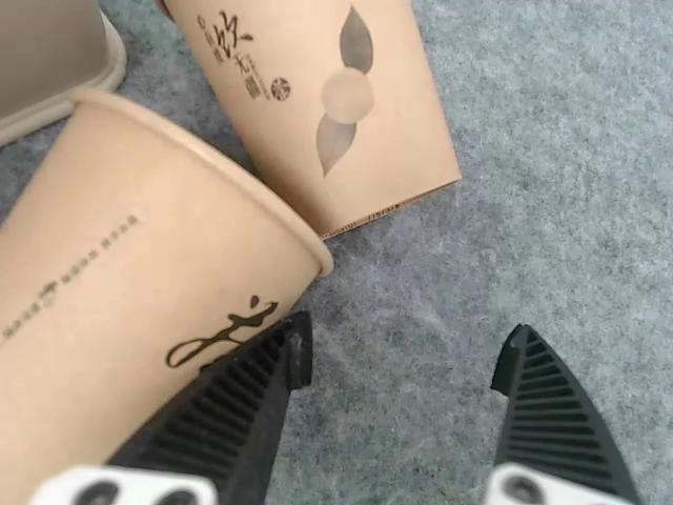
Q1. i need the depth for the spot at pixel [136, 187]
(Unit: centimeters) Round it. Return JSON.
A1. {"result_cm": 9}

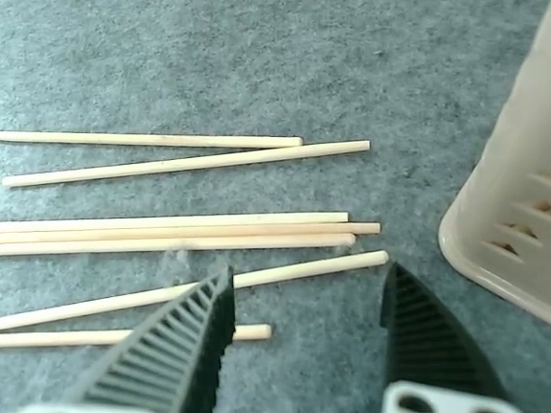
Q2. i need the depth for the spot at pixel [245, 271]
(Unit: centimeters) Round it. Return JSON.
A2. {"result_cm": 18}

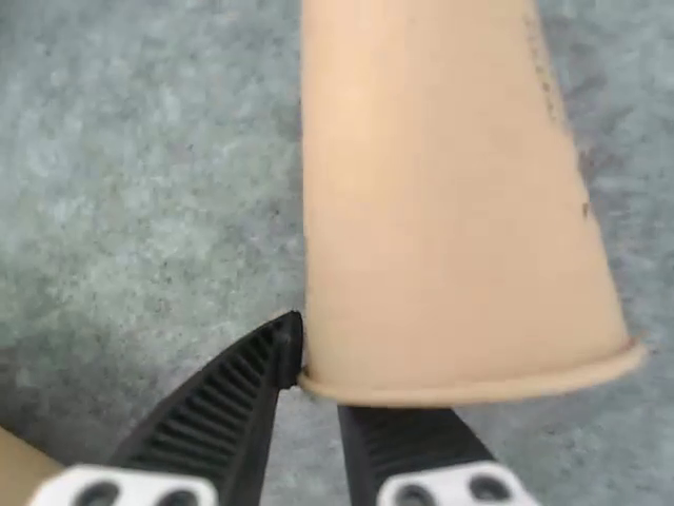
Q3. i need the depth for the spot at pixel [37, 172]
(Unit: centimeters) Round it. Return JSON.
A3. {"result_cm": 14}

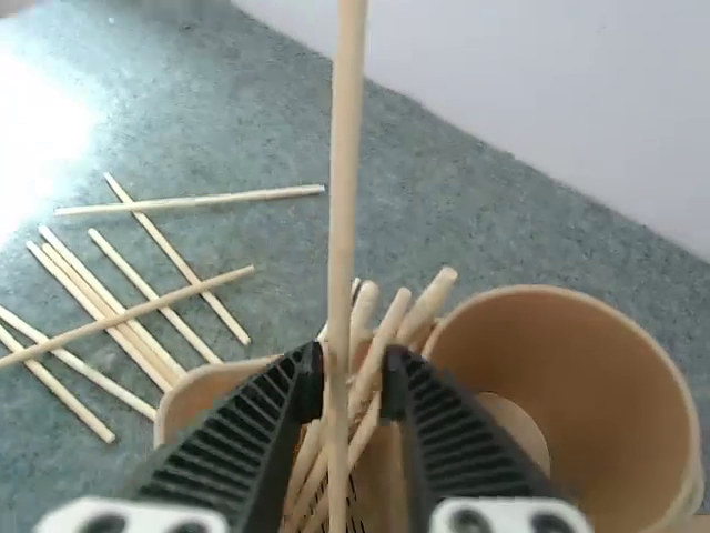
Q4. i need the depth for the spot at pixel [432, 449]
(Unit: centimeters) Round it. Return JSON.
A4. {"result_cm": 9}

